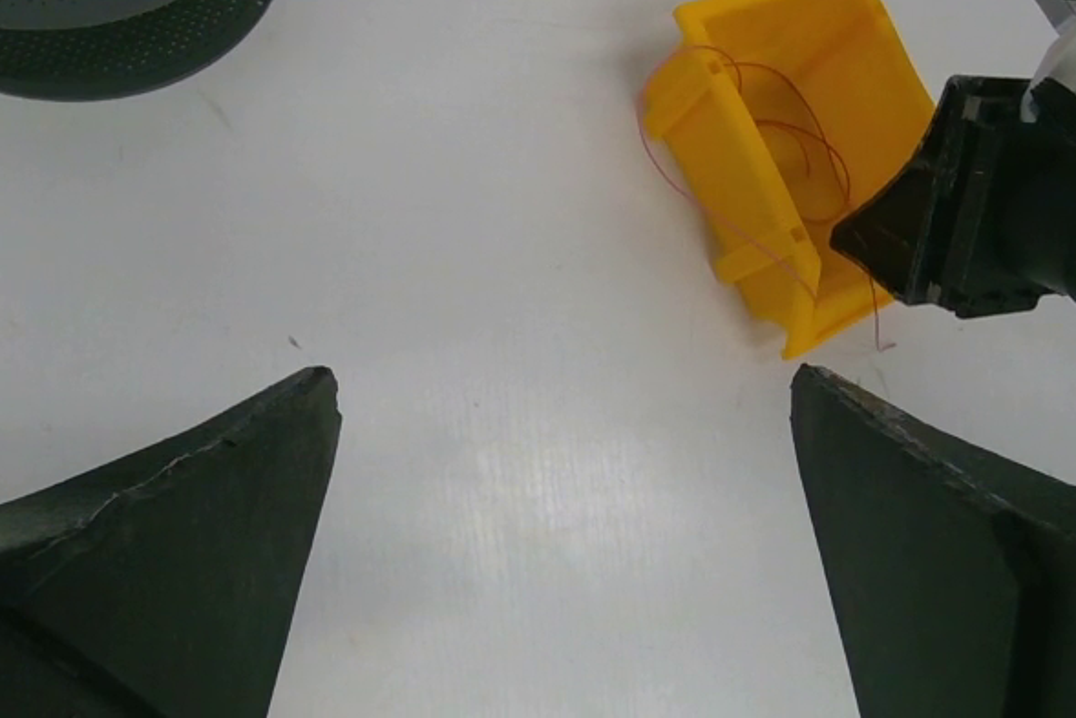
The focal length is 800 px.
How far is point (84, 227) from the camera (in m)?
0.352
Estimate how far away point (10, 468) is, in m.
0.322
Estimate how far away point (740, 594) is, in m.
0.400
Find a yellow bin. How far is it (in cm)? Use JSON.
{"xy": [806, 24], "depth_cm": 44.9}
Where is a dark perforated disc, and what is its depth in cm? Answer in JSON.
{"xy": [123, 59], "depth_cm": 37.0}
